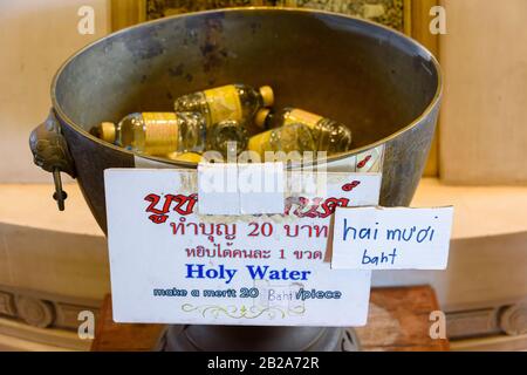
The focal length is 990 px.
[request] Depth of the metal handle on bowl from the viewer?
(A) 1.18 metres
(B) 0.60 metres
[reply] A
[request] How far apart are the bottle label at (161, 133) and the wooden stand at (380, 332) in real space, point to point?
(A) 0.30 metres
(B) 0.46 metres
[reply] B
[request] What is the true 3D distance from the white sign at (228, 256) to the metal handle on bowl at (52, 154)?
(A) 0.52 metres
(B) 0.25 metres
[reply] B
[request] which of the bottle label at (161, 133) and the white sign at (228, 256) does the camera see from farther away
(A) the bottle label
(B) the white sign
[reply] A
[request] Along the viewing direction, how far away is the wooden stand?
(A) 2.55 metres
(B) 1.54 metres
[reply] B
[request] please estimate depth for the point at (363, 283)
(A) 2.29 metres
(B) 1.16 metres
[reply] B
